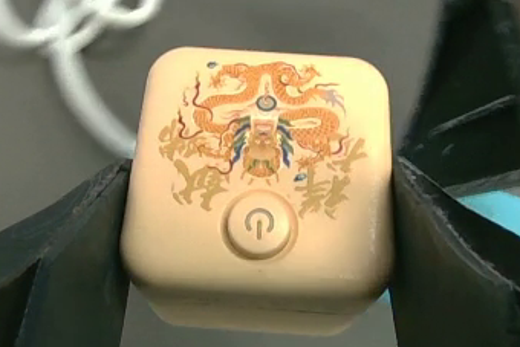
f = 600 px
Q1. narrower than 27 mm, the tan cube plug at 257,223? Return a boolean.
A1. false

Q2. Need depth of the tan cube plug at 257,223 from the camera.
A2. 11.3 cm

